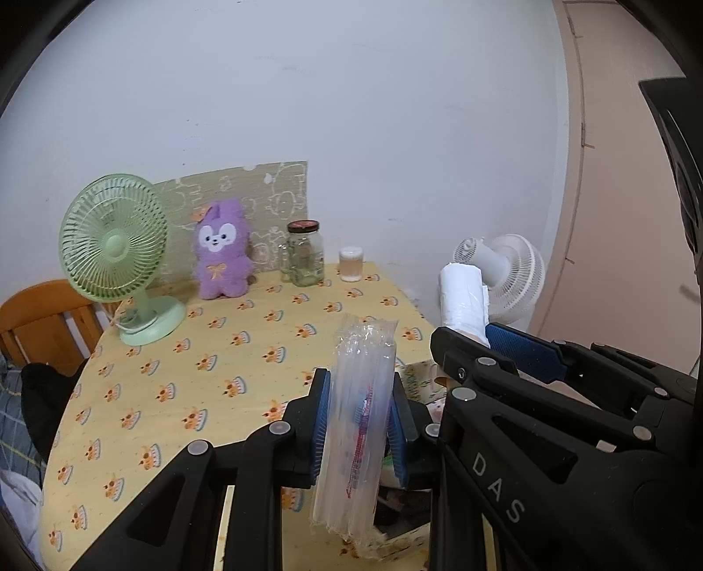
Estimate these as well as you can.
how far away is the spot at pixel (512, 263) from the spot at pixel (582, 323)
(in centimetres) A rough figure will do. Around 58cm, point to point.
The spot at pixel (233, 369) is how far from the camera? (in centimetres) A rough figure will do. It's 38cm away.
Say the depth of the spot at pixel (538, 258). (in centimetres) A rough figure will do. The camera is 63cm from the spot at pixel (538, 258).
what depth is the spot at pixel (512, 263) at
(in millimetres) Around 683mm.
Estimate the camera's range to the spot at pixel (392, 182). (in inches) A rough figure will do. 26in, roughly.
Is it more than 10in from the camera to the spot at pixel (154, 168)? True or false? true
